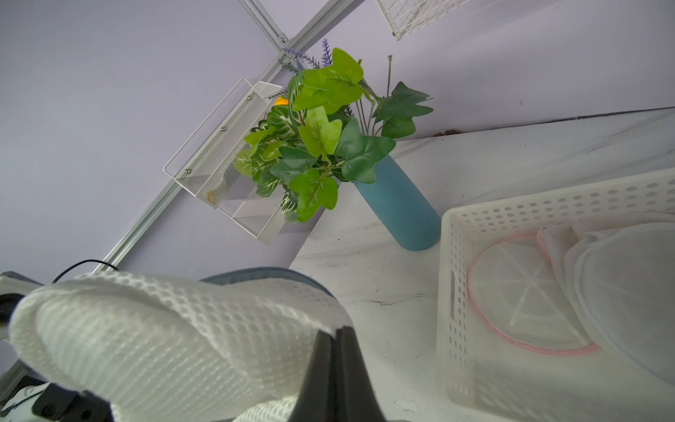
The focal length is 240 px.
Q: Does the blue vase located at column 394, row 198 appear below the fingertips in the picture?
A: No.
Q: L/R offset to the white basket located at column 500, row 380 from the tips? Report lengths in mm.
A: Probably 213 millimetres right.
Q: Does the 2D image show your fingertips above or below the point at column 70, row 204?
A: The fingertips appear below the point at column 70, row 204 in the 2D image.
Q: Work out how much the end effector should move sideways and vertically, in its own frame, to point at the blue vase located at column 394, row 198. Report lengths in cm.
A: The gripper should go 10.2 centimetres right and 8.2 centimetres down.
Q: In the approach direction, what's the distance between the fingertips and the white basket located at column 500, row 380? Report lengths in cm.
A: Around 11.8 centimetres forward.
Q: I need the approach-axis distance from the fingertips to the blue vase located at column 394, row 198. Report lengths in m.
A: The blue vase located at column 394, row 198: 0.305 metres.
